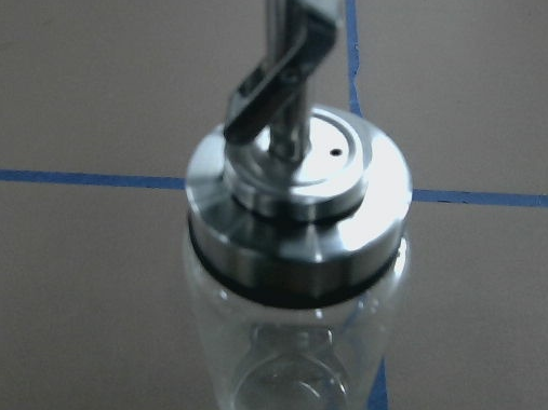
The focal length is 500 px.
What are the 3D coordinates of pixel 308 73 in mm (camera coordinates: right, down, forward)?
(9, -35, 133)

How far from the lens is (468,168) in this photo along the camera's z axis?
343mm

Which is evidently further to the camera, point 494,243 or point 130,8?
point 130,8

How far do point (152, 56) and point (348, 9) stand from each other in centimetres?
19.6

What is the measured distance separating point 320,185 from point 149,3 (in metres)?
0.41

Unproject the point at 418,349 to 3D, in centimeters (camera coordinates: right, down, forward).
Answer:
(7.4, 7.4, 25.9)

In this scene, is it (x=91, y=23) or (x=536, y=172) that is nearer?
(x=536, y=172)

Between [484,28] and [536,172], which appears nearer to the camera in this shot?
[536,172]

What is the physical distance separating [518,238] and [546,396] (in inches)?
3.76

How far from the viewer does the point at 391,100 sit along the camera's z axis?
38.9 centimetres

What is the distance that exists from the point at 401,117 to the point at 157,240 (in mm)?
203

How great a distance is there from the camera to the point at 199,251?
0.16 m

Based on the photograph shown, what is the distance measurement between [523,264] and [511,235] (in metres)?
0.02

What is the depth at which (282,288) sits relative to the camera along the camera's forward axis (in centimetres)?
15.1

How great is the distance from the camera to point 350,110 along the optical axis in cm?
38.2

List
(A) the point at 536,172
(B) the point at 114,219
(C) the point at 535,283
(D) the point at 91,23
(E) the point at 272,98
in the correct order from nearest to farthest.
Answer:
1. (E) the point at 272,98
2. (C) the point at 535,283
3. (B) the point at 114,219
4. (A) the point at 536,172
5. (D) the point at 91,23

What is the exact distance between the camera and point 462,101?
0.39 meters

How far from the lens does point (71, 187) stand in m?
0.33

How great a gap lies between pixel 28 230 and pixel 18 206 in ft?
0.07

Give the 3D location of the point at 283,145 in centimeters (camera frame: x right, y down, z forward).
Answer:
(0.3, -1.8, 14.9)

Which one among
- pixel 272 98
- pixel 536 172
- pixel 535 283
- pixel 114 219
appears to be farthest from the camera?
pixel 536 172

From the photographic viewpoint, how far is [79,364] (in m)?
0.25

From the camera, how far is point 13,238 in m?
0.30
